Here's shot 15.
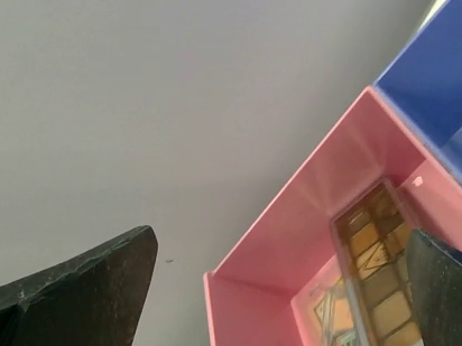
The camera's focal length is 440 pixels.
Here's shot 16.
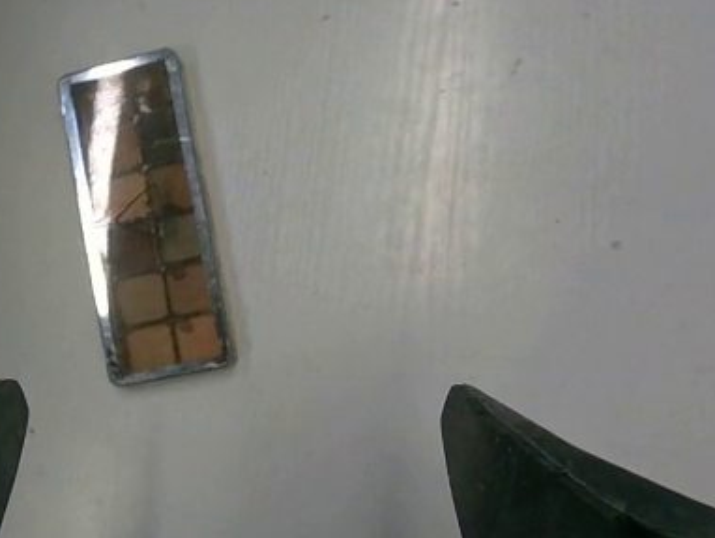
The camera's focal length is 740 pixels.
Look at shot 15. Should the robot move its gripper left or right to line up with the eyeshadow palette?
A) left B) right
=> B
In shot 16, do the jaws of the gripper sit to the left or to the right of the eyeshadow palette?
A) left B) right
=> B
